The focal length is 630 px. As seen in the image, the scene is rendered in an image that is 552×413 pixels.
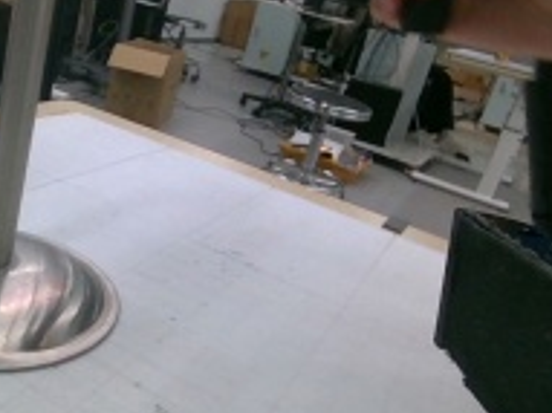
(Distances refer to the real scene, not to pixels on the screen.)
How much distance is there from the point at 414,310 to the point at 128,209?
0.227m

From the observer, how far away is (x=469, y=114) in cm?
427.3

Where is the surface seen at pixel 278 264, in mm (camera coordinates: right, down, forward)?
(0, 43, 481)

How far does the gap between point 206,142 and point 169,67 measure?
414 millimetres

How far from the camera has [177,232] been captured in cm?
48.1

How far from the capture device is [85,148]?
600 millimetres

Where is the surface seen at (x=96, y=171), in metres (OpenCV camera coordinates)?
(-0.161, -0.031, 0.548)

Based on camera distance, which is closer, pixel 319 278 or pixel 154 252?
pixel 154 252

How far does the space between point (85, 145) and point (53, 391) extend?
1.223 ft

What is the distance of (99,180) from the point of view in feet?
1.739

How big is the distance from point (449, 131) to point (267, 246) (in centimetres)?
372.1

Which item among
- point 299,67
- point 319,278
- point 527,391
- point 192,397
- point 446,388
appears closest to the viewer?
point 527,391

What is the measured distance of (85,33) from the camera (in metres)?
3.573

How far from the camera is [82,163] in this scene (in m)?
0.558

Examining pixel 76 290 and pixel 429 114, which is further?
pixel 429 114

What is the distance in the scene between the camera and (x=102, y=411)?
275mm

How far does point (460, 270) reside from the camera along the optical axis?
10.4 cm

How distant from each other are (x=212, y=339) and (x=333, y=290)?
0.136 meters

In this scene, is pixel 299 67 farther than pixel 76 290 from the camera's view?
Yes

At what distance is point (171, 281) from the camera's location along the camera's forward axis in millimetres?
408

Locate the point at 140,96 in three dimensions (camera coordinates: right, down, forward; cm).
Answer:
(-67.1, -54.2, 303.7)

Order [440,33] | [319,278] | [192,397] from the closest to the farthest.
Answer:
[192,397] < [440,33] < [319,278]

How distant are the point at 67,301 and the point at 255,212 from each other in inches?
10.11
